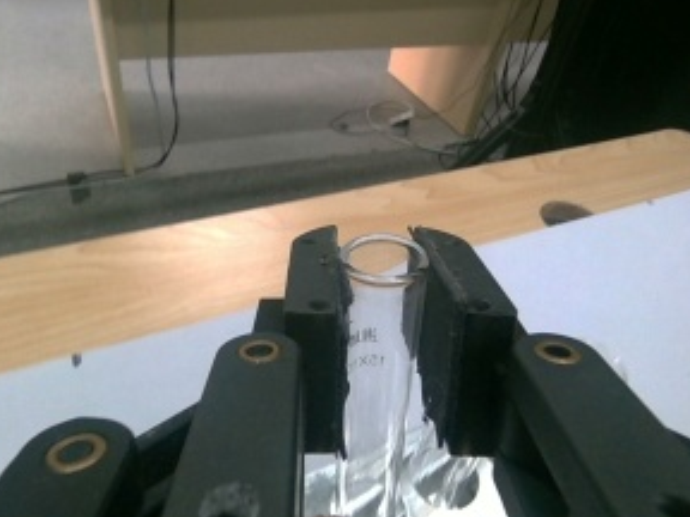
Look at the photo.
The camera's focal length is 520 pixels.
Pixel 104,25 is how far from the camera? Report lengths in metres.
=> Around 1.208 metres.
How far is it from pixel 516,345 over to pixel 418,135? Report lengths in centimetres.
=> Estimated: 185.7 centimetres.
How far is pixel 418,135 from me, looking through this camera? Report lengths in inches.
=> I'd estimate 73.3 inches.
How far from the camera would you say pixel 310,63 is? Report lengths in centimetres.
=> I'd say 224.0 centimetres.
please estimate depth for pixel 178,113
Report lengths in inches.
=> I'd say 69.9 inches.
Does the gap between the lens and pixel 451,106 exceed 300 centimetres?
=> no
